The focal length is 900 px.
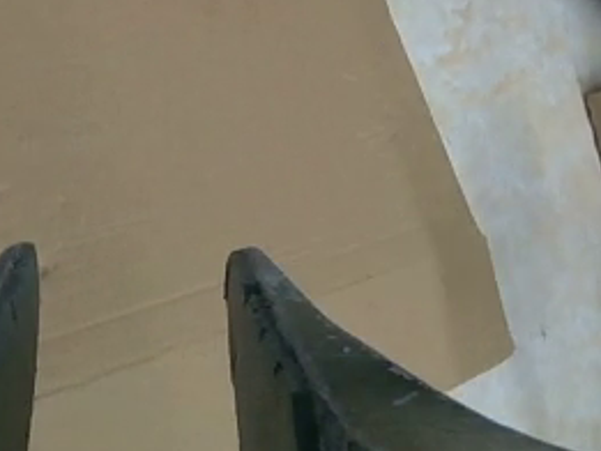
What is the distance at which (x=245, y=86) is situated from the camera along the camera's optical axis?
1.220 ft

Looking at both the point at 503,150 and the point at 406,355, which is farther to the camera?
the point at 503,150

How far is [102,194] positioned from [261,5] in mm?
130

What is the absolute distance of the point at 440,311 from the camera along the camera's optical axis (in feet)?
1.379

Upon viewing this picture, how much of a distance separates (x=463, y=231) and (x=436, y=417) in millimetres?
365

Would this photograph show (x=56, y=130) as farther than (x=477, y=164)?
No

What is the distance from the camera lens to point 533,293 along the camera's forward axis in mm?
619

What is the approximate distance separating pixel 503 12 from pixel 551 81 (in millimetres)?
65

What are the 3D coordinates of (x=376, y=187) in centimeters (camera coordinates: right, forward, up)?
(3.2, 41.0, 1.7)

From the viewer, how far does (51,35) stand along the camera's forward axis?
313 millimetres

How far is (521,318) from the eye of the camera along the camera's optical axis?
0.606m

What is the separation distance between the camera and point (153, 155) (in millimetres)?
330

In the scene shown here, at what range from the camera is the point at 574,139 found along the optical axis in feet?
2.269

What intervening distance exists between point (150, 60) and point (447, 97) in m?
0.294

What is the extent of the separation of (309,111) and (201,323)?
11.5 cm

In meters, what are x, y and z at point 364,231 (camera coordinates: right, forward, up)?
(0.026, 0.396, -0.002)

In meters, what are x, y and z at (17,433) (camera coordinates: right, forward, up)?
(-0.038, 0.118, -0.028)

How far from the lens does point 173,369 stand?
315mm

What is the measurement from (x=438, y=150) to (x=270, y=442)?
0.355 m

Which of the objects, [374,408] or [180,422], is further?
[180,422]

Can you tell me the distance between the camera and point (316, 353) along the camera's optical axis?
0.333 feet

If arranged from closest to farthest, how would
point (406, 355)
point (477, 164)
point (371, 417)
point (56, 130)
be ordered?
1. point (371, 417)
2. point (56, 130)
3. point (406, 355)
4. point (477, 164)

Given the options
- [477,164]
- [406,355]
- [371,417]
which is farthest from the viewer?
[477,164]
